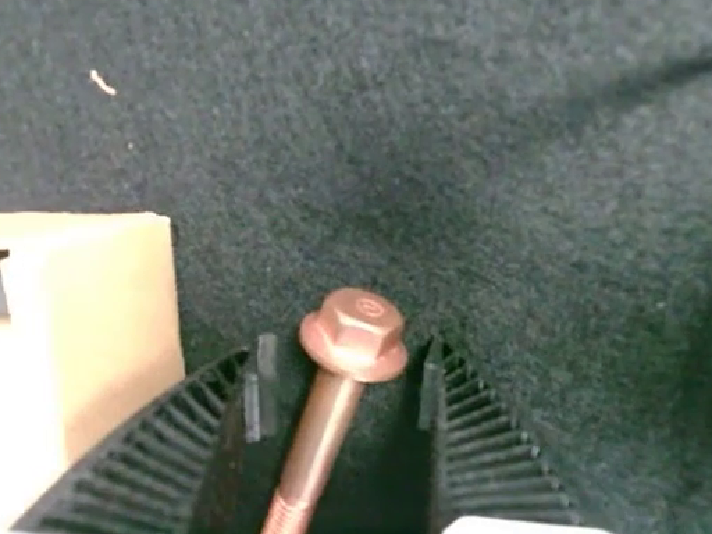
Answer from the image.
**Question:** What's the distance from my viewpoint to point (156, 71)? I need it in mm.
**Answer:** around 127 mm

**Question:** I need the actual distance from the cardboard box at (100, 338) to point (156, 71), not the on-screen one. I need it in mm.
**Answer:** around 55 mm

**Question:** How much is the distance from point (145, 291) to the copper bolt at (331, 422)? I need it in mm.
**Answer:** around 47 mm

